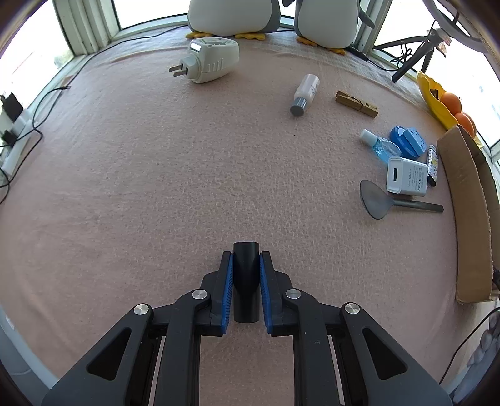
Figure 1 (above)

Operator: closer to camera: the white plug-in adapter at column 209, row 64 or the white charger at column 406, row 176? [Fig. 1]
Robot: white charger
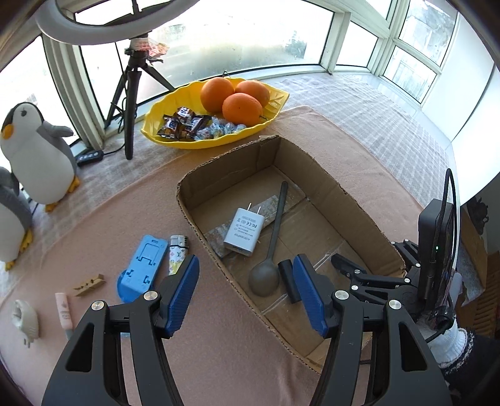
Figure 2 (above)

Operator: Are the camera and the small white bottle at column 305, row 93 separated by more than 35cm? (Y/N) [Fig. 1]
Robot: N
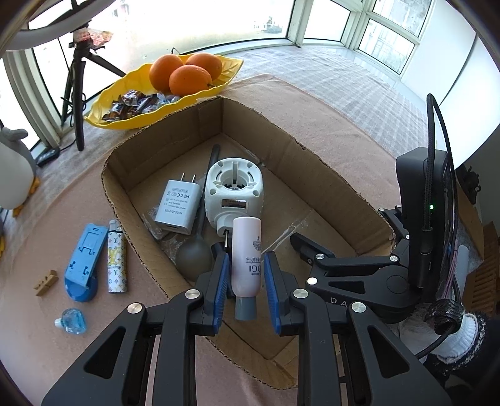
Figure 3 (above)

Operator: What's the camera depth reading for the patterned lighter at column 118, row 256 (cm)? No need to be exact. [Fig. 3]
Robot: 16
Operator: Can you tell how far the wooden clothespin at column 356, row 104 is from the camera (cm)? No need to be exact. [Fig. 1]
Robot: 18
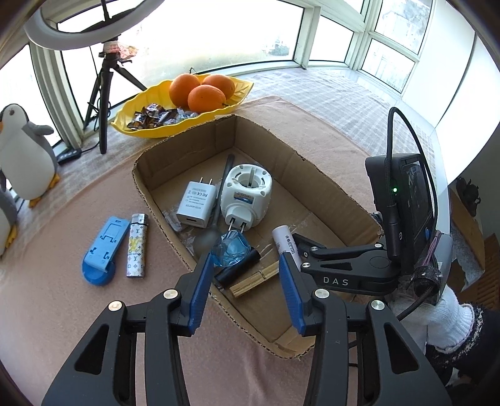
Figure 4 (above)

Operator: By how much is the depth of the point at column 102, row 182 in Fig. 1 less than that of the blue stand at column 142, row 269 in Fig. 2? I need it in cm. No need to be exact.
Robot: 5
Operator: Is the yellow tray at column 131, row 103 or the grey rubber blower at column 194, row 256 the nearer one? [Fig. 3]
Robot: grey rubber blower
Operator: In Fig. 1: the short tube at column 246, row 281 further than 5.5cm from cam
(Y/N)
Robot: Y
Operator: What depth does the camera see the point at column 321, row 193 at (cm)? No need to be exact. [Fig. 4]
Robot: 22
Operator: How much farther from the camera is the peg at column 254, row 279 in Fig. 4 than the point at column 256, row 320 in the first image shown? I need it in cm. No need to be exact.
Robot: 7
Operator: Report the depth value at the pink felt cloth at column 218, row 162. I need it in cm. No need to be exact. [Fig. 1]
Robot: 15
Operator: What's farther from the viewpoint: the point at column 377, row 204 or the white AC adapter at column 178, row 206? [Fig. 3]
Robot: point at column 377, row 204
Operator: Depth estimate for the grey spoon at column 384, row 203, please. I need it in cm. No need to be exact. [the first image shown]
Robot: 14
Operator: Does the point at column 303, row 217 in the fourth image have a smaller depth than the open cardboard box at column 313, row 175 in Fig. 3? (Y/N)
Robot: N
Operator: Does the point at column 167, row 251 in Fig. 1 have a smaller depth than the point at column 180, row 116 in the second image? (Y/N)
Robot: Y
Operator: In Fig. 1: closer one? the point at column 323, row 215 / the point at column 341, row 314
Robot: point at column 341, row 314
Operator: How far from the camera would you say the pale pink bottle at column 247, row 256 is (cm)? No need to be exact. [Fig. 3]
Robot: 12
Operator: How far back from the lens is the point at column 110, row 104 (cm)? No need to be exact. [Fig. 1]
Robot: 18
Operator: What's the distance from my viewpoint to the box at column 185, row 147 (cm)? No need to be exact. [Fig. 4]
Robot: 24
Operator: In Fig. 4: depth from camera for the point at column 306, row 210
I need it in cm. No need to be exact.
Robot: 25
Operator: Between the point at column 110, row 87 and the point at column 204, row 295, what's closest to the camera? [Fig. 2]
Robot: point at column 204, row 295
